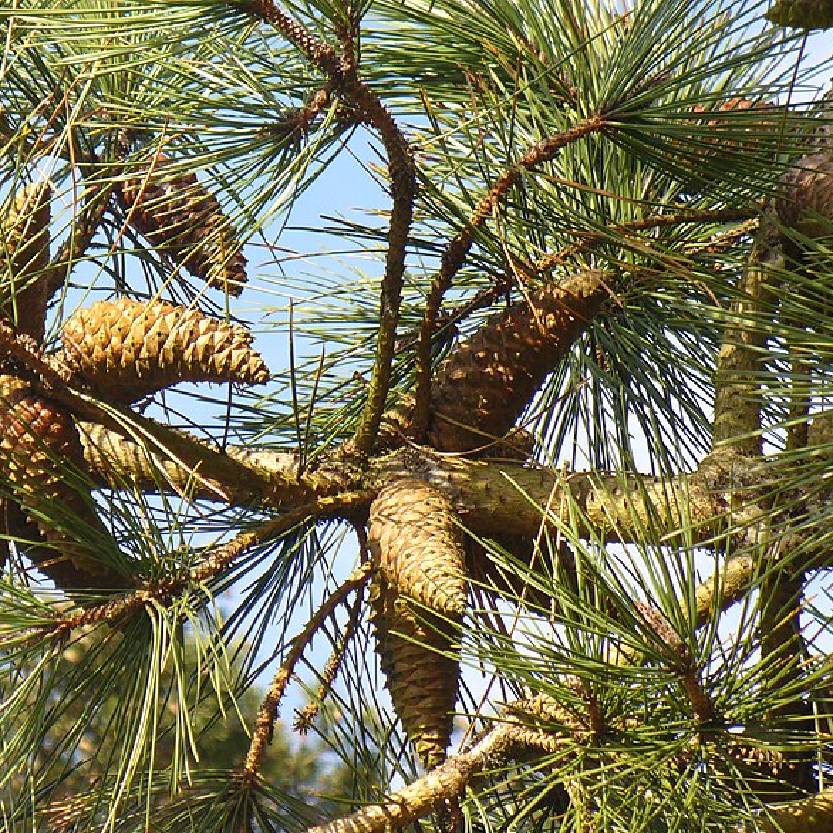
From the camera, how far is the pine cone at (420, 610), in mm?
That's 842 mm.

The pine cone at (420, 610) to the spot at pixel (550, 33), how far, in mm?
The distance is about 276 mm.

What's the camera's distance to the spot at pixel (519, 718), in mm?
I'd estimate 798 mm.

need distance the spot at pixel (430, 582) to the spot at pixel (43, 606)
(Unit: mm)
Somewhere around 168 mm.

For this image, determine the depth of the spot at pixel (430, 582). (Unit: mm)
Roughly 791 mm.

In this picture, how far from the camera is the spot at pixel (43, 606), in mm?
Somewhere near 829 mm.

